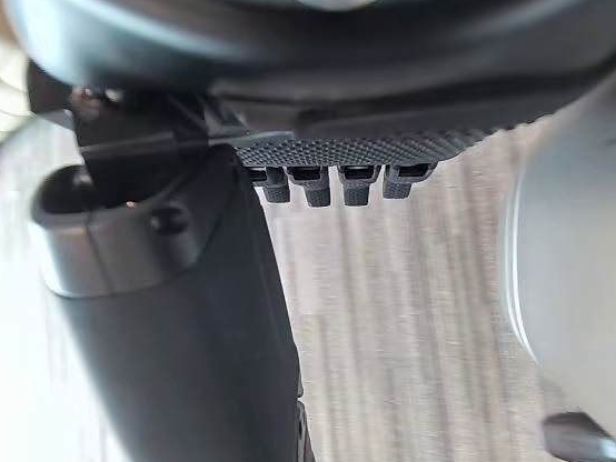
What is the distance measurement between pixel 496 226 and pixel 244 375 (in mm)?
628

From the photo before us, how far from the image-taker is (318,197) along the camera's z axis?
0.13 meters

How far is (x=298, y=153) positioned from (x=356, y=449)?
2.476 feet

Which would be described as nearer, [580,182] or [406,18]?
[406,18]

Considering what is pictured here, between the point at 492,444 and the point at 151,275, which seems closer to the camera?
the point at 151,275

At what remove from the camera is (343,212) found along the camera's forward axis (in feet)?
2.40

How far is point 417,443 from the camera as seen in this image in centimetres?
60.2

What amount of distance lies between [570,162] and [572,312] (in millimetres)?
65

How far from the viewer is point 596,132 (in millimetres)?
126

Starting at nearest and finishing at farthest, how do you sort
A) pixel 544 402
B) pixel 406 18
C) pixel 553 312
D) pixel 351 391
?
pixel 406 18 < pixel 553 312 < pixel 544 402 < pixel 351 391

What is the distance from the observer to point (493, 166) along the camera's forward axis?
591mm

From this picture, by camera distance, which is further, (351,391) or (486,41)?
(351,391)

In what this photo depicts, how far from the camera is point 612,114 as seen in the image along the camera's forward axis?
12.0 cm

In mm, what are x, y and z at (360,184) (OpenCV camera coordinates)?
(19, -16, 121)

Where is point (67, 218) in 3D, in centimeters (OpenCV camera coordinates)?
(-3.1, -0.2, 4.4)

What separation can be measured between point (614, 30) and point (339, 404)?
761 mm

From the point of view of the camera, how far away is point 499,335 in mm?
555

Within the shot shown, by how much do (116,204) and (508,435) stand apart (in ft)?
2.29

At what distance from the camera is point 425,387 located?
23.89 inches

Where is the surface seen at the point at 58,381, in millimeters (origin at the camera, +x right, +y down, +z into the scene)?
(-952, 576, 1274)

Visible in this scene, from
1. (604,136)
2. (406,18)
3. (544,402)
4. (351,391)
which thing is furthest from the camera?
(351,391)

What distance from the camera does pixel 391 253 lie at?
0.67m

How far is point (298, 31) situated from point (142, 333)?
0.143ft
